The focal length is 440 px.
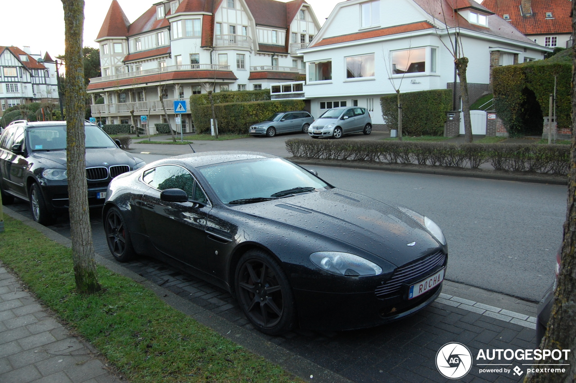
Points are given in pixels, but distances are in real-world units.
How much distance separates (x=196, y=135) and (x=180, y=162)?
30.8 metres

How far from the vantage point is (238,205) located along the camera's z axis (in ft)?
14.8

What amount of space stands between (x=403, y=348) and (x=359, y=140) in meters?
12.3

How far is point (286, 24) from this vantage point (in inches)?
2168

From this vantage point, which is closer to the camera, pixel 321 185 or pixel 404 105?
pixel 321 185

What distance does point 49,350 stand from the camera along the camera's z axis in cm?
355

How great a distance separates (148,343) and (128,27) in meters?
63.8

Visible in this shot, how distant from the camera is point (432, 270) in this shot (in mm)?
3850

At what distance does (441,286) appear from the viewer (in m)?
4.14

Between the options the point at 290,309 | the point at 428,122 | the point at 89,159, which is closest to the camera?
the point at 290,309

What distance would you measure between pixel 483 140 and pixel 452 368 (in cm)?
1939

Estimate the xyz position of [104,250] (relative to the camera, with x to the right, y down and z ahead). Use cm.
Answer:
(-278, 89, 675)

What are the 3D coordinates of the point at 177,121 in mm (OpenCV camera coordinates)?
(-7786, -4896, 31234)

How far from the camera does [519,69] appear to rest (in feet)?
62.1

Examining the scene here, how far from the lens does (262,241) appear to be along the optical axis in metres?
3.83

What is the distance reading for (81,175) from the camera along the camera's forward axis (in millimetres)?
4344

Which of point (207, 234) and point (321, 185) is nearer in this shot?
point (207, 234)

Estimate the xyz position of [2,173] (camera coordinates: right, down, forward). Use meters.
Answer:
(-6.30, -0.40, 9.83)

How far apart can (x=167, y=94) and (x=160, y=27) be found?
9707 millimetres

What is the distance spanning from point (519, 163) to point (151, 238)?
10203 mm

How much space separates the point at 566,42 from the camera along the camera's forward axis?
163ft

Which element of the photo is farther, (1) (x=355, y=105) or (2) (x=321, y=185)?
(1) (x=355, y=105)

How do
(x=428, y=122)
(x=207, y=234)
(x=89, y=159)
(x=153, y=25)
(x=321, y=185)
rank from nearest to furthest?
(x=207, y=234) < (x=321, y=185) < (x=89, y=159) < (x=428, y=122) < (x=153, y=25)
